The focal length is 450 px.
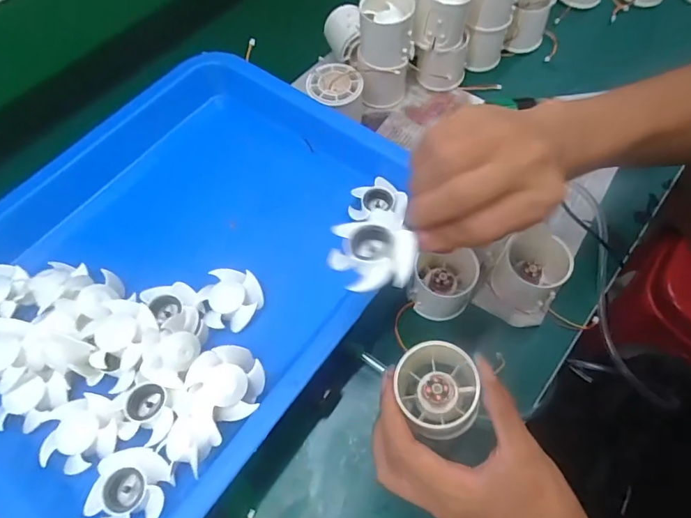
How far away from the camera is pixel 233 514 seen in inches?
12.85

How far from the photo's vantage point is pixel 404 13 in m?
0.42

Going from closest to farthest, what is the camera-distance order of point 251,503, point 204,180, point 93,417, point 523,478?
point 523,478, point 93,417, point 251,503, point 204,180

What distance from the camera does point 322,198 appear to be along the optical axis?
39.8cm

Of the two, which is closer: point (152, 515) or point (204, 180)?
point (152, 515)

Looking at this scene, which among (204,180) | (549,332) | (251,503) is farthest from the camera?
(204,180)

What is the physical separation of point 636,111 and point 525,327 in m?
0.18

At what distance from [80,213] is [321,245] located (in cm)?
19.8

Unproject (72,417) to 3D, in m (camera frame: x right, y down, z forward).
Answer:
(-0.167, 0.097, 0.288)

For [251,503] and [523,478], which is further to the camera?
[251,503]

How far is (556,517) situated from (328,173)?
0.960 feet

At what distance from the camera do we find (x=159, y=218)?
416 mm

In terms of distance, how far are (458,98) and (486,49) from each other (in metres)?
0.07

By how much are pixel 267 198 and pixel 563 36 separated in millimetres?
417

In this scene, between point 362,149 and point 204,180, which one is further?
point 204,180

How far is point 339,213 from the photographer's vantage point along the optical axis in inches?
15.39

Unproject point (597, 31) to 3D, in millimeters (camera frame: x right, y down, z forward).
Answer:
(313, -283, 540)

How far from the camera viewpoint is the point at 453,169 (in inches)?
8.04

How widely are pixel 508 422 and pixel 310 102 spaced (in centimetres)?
28.3

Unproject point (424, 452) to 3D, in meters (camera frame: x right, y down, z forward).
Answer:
(0.046, 0.111, 0.259)

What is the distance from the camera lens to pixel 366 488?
333mm

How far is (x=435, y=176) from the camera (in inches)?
8.26

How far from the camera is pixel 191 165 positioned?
41.6 centimetres
